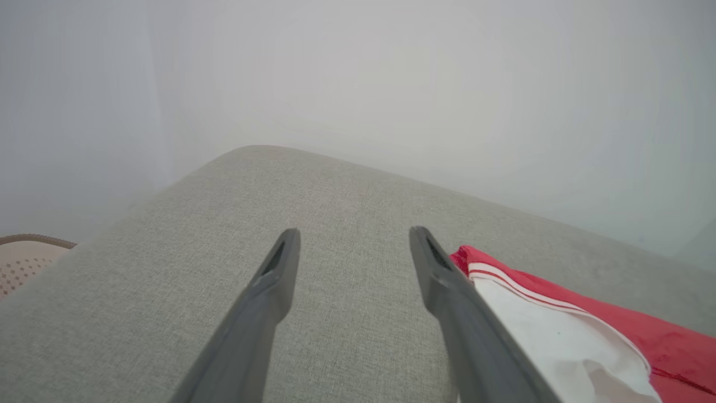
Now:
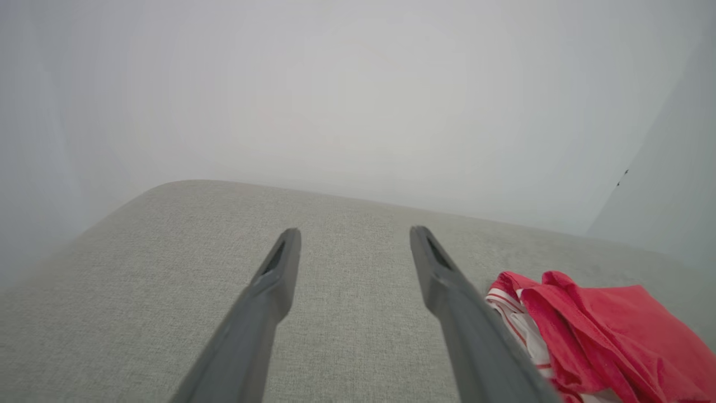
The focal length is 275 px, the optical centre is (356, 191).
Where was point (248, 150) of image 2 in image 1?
[323, 122]
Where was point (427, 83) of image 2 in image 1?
[523, 67]
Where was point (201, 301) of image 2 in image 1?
hidden
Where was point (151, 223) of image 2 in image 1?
[240, 181]
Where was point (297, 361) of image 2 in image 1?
[382, 334]
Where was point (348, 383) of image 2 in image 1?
[432, 365]
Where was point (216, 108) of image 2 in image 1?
[298, 77]
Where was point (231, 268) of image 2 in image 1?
[316, 233]
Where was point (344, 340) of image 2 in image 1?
[428, 323]
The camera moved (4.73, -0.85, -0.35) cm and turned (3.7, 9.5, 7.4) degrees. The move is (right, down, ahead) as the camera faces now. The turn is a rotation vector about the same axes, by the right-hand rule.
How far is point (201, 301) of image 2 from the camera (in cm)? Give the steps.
Match in image 1: hidden, so can't triangulate
Depth by eye ≈ 24.9 cm
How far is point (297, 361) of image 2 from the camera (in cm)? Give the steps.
Match in image 1: (382, 334)
Lens distortion: small
Corrected for the turn = (382, 334) rotated by (-3.7, -9.5, -7.4) degrees = (356, 354)
Disparity in x = 356 - 297 = 59 px
Pixels from centre = 356 - 356 = 0 px
Depth = (focal length · move right - pixels from centre · move ahead) / disparity = (275 · 4.73 - 0 · (-0.35)) / 59 = (1300.75 - 0) / 59 = 1300.75 / 59 = 22.0 cm
